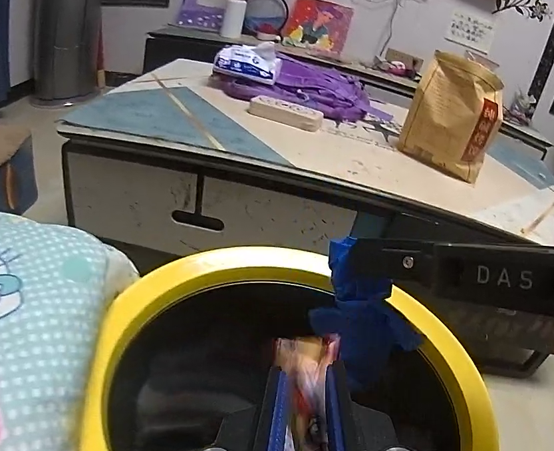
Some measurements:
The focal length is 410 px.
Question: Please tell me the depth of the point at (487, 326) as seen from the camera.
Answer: around 80.2 centimetres

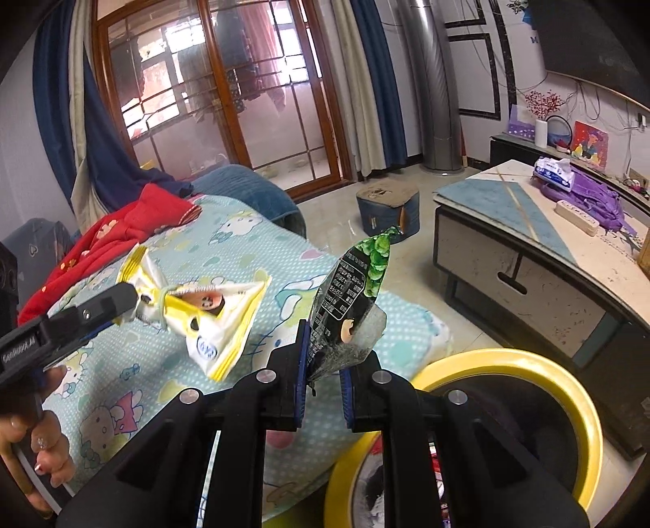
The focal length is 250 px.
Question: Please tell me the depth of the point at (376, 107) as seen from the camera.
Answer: around 161.4 centimetres

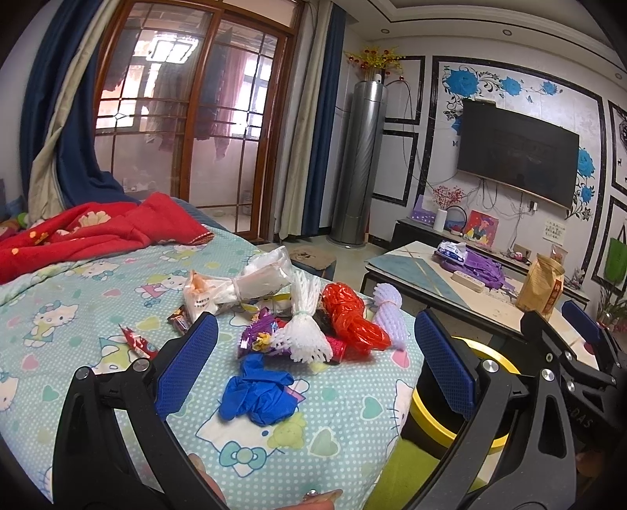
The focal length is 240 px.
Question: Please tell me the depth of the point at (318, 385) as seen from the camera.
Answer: around 22.8 centimetres

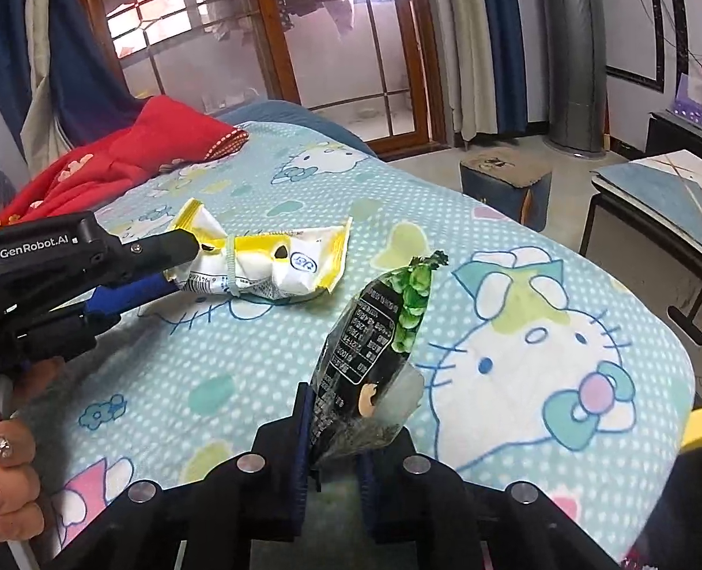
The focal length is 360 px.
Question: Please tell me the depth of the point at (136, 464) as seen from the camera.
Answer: around 11.2 centimetres

